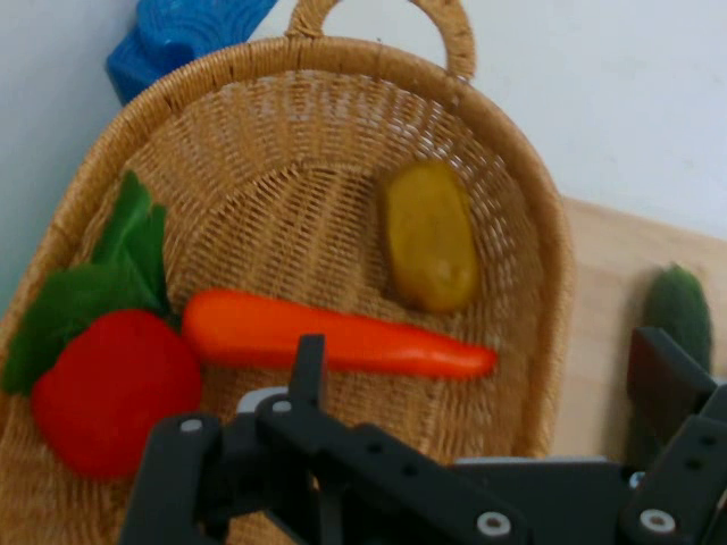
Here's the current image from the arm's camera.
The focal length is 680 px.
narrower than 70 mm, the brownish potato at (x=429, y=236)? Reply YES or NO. YES
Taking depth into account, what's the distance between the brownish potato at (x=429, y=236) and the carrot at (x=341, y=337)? ~75 mm
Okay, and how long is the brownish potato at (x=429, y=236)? Estimated 91 mm.
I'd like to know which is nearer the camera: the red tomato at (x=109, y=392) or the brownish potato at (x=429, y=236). The red tomato is the nearer one.
